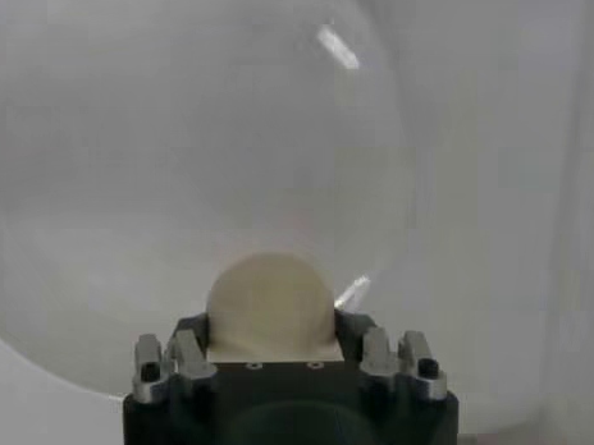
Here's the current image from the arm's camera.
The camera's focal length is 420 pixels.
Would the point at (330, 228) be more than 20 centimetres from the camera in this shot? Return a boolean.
True

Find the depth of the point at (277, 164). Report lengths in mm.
It's 310 millimetres away.

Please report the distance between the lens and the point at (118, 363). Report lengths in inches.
It's about 11.0 inches away.

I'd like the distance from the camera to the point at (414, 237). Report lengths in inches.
Its depth is about 14.6 inches.

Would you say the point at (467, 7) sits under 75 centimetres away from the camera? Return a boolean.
True

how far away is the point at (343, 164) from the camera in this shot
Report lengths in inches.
It's 12.8 inches away.

